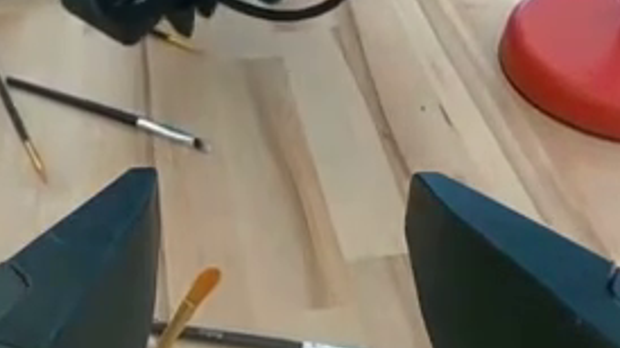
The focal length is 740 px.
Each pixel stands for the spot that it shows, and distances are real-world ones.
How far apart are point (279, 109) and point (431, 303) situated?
0.374 meters

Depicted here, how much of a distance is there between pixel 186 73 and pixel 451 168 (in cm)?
18.3

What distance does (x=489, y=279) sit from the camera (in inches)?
3.30

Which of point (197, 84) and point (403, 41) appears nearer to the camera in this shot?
point (197, 84)

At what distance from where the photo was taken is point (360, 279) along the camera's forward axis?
0.384m

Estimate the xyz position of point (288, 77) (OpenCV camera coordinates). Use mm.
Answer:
(-15, -65, 490)

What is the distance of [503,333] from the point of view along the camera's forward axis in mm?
82

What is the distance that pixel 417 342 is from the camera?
0.361m

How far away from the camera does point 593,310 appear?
7.0 cm

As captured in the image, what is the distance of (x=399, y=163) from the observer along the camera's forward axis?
442 mm

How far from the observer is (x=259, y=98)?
474mm

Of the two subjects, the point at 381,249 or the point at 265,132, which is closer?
the point at 381,249

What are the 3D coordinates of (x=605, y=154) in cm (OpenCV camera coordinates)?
(17.4, -1.3, 45.8)

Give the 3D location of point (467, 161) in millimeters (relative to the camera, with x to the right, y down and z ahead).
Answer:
(91, -8, 447)

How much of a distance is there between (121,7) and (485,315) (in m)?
0.327

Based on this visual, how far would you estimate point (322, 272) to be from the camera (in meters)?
0.386

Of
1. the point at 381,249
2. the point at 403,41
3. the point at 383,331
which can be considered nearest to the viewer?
the point at 383,331

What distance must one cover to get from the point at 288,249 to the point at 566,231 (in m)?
0.151

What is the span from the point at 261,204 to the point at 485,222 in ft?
1.075

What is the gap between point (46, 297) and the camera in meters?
0.066

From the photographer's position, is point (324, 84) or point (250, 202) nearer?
point (250, 202)

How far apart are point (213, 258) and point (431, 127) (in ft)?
0.540

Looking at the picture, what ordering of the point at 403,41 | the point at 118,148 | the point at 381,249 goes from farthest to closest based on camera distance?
the point at 403,41
the point at 118,148
the point at 381,249
